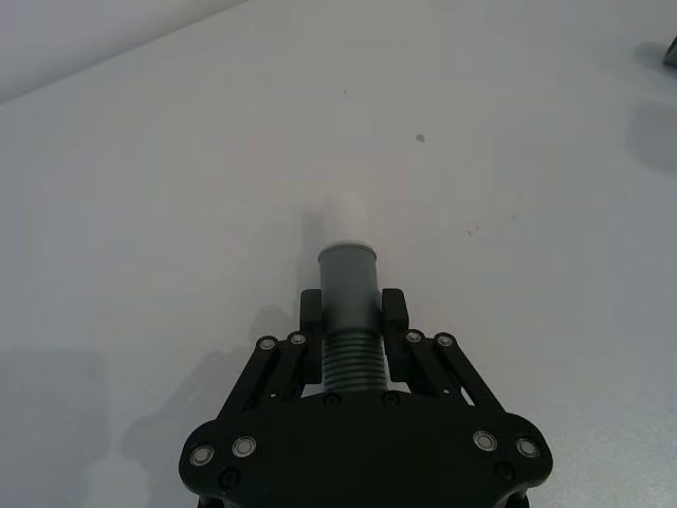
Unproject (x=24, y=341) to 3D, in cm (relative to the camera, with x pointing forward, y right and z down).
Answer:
(19.2, -14.5, 4.0)

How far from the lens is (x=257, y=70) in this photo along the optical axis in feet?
0.92

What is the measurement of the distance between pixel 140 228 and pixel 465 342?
0.17 meters

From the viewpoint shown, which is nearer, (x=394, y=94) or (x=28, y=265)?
(x=28, y=265)

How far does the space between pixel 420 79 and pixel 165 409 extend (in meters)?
0.24

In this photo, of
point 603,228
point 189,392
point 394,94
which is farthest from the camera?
point 394,94

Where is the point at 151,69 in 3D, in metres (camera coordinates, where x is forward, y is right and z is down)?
(0.293, -0.132, -0.132)

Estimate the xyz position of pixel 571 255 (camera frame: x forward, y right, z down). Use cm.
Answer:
(21.4, 12.2, 0.0)

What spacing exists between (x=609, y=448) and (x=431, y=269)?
0.343 ft

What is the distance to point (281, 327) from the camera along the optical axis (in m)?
0.20

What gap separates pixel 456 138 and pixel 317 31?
136 millimetres

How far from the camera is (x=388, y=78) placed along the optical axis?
27.6 cm

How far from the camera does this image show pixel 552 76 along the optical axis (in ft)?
0.95

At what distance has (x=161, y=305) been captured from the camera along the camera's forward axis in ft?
0.66

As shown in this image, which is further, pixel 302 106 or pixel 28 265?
pixel 302 106

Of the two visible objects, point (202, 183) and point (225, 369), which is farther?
point (202, 183)

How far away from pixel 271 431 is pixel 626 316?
0.603 feet

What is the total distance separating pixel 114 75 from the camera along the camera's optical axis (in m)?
0.29

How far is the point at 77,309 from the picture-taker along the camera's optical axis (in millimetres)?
199

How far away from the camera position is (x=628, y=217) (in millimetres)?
231

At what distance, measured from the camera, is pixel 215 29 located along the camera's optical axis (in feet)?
1.03

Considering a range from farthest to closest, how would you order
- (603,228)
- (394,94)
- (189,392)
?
1. (394,94)
2. (603,228)
3. (189,392)

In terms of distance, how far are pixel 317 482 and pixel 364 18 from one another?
1.039 ft
